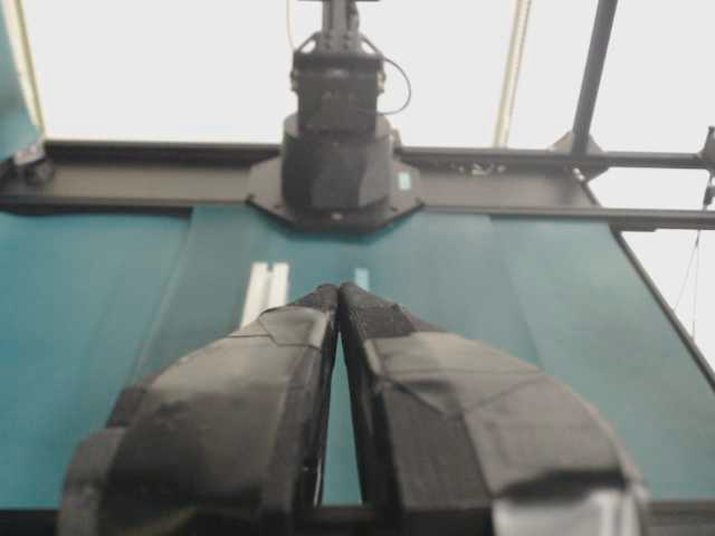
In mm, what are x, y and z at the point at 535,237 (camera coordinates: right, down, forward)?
(226, -31, 841)

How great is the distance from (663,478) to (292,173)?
0.51m

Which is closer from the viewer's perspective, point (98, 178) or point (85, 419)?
point (85, 419)

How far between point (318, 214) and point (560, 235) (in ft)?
0.95

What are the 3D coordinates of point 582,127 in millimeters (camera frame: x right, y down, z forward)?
(352, -201, 1051)

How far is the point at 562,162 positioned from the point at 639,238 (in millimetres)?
200

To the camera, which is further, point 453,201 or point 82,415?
point 453,201

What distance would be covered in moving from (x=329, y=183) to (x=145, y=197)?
229 millimetres

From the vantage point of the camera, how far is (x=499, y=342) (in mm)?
640

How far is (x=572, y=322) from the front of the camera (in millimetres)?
695

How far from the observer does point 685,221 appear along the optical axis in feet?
2.95

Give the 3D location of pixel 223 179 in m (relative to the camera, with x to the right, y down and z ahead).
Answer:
(-0.156, -0.109, 0.918)

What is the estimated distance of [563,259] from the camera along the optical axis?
31.41 inches

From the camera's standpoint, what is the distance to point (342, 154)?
0.81 metres

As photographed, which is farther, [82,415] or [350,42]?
[350,42]

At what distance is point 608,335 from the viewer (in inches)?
26.72

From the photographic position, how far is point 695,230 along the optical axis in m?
0.90

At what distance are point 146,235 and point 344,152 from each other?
0.24m

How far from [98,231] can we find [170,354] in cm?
26.1

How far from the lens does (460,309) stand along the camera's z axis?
26.93 inches

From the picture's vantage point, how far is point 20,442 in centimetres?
52.1
